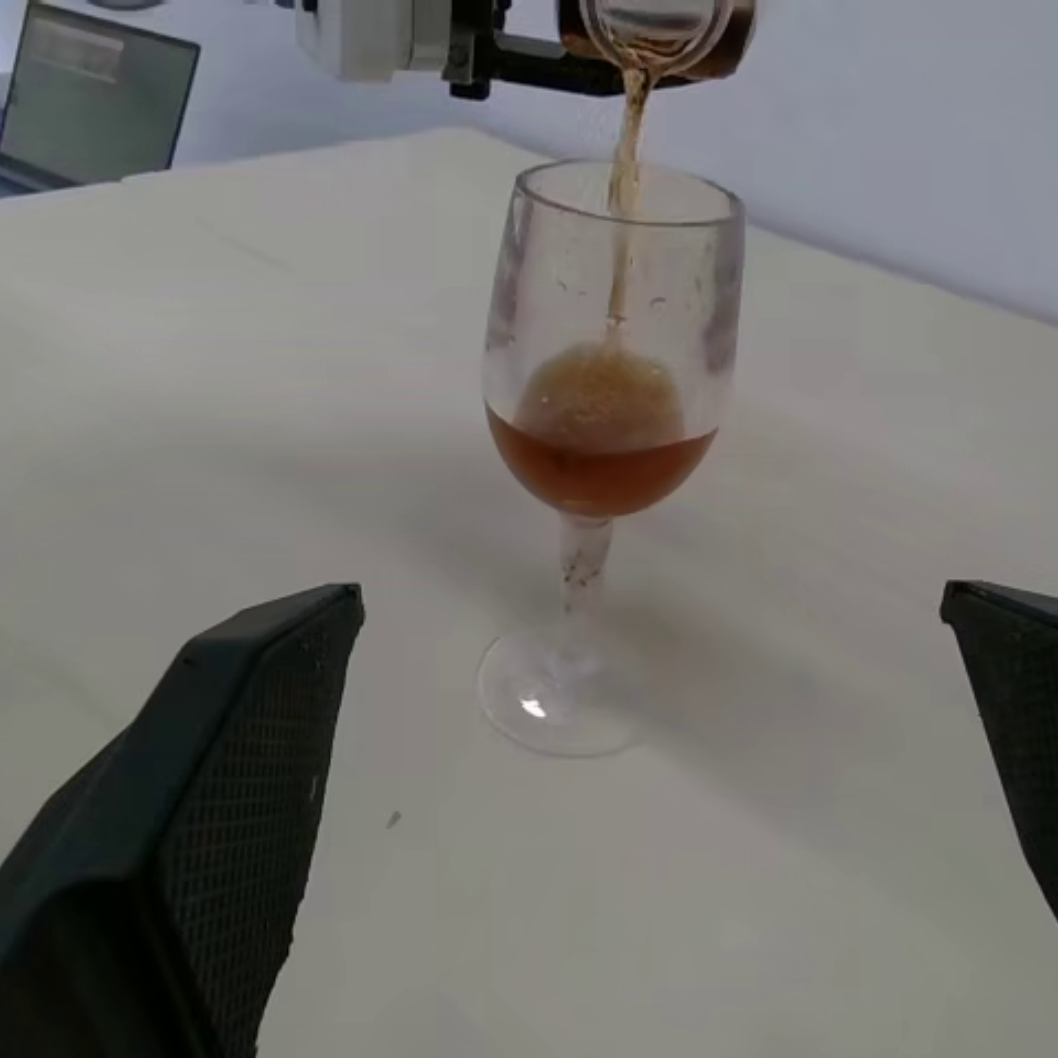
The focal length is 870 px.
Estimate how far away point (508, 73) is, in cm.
26.7
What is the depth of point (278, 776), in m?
0.076
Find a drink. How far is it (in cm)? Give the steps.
Pixel: (594, 441)
Edge pixels: (527, 488), (672, 380)
Size in pixels = sqrt((672 - 527)^2 + (488 - 380)^2) = 181 px
True size ≈ 5.2 cm
Depth = focal length * true size / size in pixels = 870 * 5.2 / 181 = 25.0 cm
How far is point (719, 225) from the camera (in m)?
0.213
